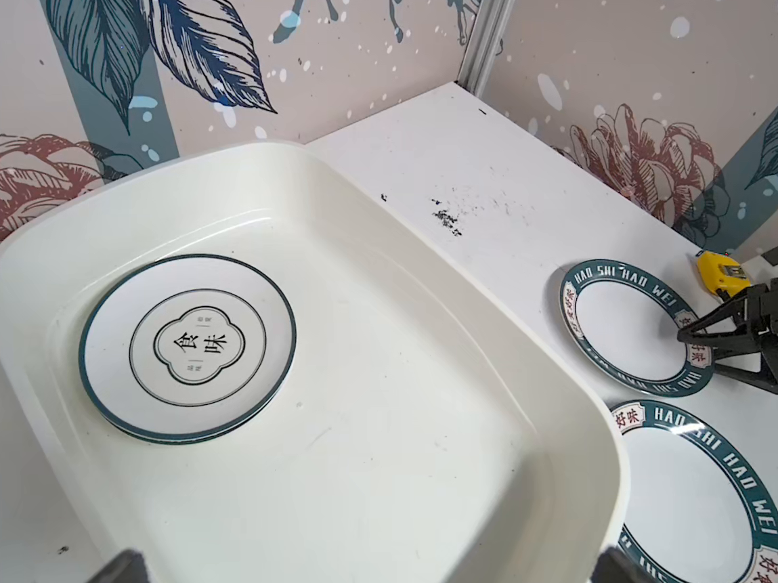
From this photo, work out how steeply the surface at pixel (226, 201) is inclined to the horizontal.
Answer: 75°.
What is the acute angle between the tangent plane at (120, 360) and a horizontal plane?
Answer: 12°.
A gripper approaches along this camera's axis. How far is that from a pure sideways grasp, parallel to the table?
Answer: 49°.
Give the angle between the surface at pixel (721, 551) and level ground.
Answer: 5°.
